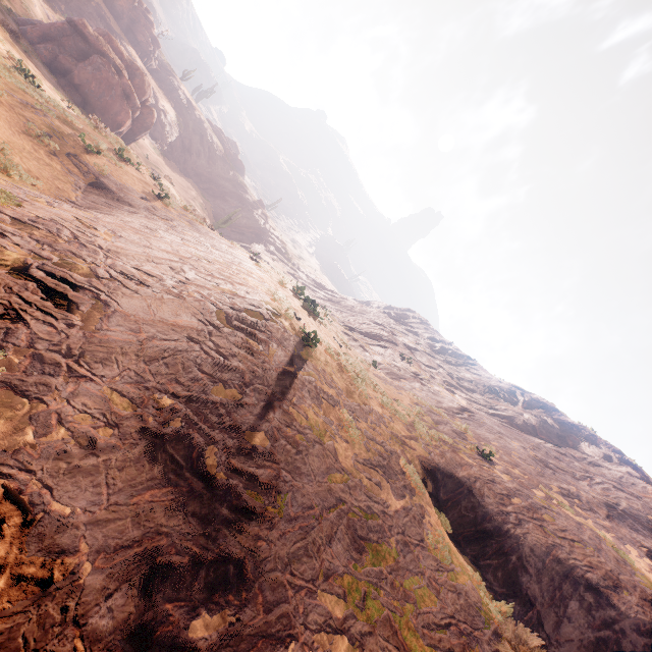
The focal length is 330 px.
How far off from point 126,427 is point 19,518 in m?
1.39

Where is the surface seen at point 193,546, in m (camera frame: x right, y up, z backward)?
(-1.75, -2.90, -4.29)

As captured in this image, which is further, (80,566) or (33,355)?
(33,355)

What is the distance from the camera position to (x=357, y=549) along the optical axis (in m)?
5.88

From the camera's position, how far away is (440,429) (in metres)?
13.9

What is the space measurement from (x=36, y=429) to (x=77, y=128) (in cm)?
1468

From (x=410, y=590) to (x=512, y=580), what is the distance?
15.2ft

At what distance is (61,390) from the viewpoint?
4211mm

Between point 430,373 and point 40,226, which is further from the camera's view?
point 430,373

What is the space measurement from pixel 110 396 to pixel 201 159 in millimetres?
60351

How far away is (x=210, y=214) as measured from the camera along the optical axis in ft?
162

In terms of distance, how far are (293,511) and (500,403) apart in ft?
109

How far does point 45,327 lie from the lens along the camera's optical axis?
457 cm

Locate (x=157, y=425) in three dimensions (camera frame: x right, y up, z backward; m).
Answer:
(-2.52, -1.48, -4.87)

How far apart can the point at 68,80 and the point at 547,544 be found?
3582 centimetres

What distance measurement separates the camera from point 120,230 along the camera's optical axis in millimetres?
7895

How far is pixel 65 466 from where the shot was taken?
12.6 ft

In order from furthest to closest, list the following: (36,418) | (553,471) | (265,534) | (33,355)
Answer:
(553,471)
(265,534)
(33,355)
(36,418)

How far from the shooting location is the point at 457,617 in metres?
6.10

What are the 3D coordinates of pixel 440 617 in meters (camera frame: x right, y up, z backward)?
(2.08, -5.28, -5.90)

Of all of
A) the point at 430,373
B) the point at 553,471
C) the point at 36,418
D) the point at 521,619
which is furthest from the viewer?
the point at 430,373

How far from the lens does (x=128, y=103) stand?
2522 centimetres
